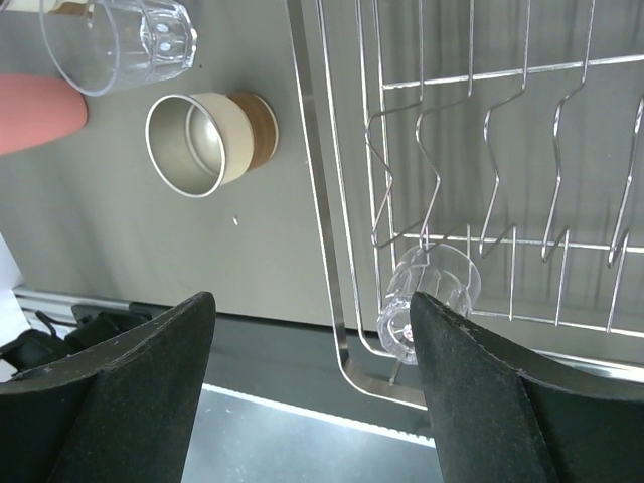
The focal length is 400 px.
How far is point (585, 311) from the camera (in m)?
0.288
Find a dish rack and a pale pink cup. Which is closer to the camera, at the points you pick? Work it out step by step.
Dish rack: pixel (464, 65), depth ≈ 26.1 cm
Pale pink cup: pixel (43, 110), depth ≈ 39.9 cm
Comparison: 26.1 < 39.9
Closer to the camera: dish rack
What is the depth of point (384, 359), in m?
0.393
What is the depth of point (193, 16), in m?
0.339
